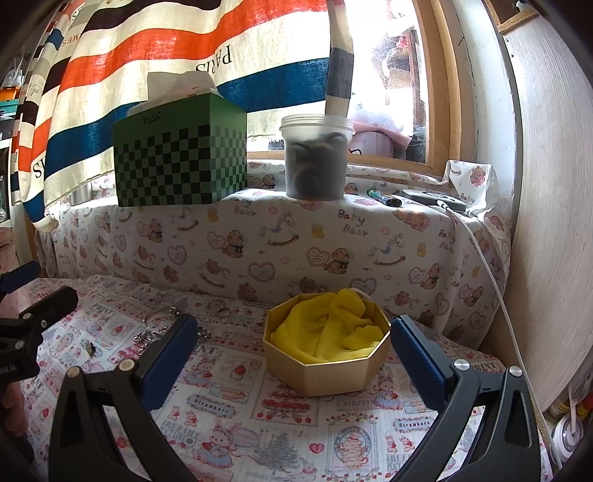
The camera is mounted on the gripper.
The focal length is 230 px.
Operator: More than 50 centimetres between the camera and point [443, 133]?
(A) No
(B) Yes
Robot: (A)
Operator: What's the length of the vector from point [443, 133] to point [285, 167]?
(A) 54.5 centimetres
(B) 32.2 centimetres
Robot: (B)
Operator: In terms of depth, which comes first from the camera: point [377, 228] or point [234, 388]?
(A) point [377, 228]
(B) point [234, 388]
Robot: (B)
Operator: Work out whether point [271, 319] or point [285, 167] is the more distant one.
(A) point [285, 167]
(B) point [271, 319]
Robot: (A)
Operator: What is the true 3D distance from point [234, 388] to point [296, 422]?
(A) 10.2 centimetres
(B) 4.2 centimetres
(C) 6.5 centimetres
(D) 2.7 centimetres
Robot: (C)
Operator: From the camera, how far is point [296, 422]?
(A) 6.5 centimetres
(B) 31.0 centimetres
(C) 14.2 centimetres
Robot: (C)
